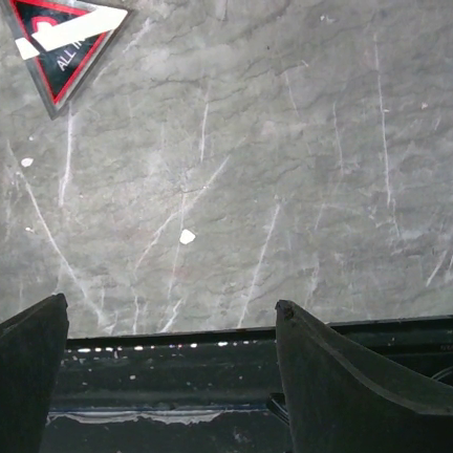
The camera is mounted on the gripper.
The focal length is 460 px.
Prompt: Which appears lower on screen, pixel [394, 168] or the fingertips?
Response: The fingertips

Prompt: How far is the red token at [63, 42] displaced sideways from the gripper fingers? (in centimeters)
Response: Left 5.7 centimeters

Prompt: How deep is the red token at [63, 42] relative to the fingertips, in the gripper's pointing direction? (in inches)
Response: 5.8 inches

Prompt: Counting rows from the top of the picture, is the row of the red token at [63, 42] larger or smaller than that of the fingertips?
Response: Smaller

